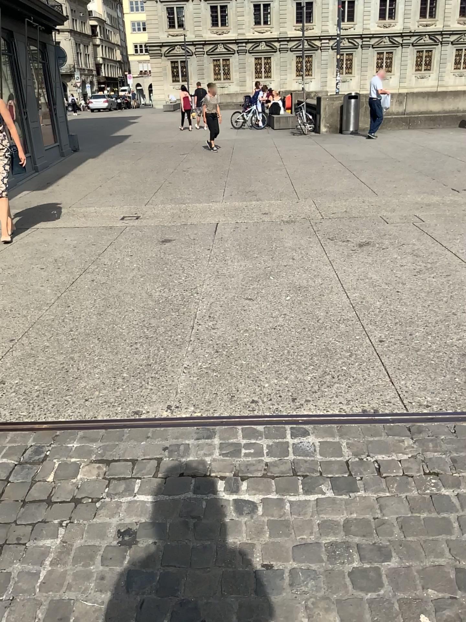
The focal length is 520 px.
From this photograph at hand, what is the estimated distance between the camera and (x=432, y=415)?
244cm

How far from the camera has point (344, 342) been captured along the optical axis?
10.6 feet

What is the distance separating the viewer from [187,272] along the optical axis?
470 cm

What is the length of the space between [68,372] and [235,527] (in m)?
1.56

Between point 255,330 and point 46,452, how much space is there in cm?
160

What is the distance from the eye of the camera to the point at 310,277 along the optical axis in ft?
14.6

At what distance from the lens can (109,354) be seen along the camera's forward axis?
3191mm

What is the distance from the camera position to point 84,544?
5.94ft

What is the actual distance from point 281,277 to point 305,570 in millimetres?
3024

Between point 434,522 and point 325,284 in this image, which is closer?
point 434,522

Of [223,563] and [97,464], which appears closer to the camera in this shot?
[223,563]

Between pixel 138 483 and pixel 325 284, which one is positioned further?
pixel 325 284

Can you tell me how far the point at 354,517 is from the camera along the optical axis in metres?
1.88

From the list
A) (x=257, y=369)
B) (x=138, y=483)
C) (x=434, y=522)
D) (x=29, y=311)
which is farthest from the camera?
(x=29, y=311)

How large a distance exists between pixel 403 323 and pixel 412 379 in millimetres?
776

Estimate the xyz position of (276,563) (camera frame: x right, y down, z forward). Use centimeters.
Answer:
(15, 86, 171)

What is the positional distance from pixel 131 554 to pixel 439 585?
101cm

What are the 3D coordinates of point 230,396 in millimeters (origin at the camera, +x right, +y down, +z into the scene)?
(-7, 480, 2701)

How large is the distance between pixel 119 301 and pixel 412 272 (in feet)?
8.18

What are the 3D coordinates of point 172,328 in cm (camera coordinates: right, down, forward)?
(-41, 16, 355)

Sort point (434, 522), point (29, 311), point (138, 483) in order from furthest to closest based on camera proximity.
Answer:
point (29, 311) > point (138, 483) > point (434, 522)

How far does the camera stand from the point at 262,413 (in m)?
2.54

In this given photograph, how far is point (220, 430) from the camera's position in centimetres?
242
